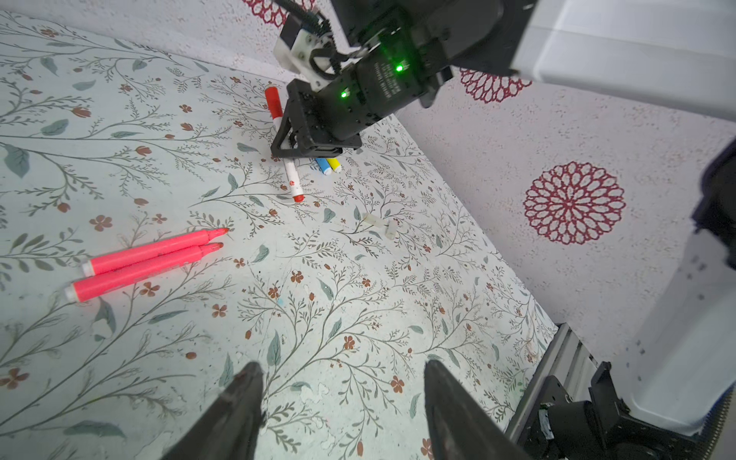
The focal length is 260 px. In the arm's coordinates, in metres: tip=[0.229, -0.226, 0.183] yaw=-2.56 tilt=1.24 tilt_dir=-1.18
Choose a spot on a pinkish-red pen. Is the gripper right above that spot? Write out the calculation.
Pinkish-red pen: pixel (90, 288)
Where the gripper would land: (236, 431)
Error right in the image ≈ -0.139 m
Error up in the image ≈ 0.080 m
Image right, in the arm's axes = (cos(yaw), sin(yaw)) = (cos(-2.56), sin(-2.56)) = (-0.836, -0.549)
Image up, in the arm's axes = (-sin(yaw), cos(yaw)) = (0.549, -0.836)
Move = error right × image right + error up × image up = -0.139 × (-0.836, -0.549) + 0.080 × (0.549, -0.836) = (0.160, 0.009) m
New position = tip + move = (0.229, -0.226) + (0.160, 0.009) = (0.389, -0.217) m
Distance to move = √(0.160² + 0.009²) = 0.160 m
Lined up (within 0.02 m)? 0.160 ≥ 0.02, so no
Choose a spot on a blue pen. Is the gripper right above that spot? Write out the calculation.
Blue pen: pixel (326, 170)
Where the gripper would land: (236, 431)
Error right in the image ≈ 0.057 m
Error up in the image ≈ 0.348 m
Image right, in the arm's axes = (cos(yaw), sin(yaw)) = (cos(-2.56), sin(-2.56)) = (-0.836, -0.549)
Image up, in the arm's axes = (-sin(yaw), cos(yaw)) = (0.549, -0.836)
Move = error right × image right + error up × image up = 0.057 × (-0.836, -0.549) + 0.348 × (0.549, -0.836) = (0.143, -0.322) m
New position = tip + move = (0.229, -0.226) + (0.143, -0.322) = (0.372, -0.548) m
Distance to move = √(0.143² + (-0.322)²) = 0.352 m
Lined up (within 0.02 m)? 0.352 ≥ 0.02, so no
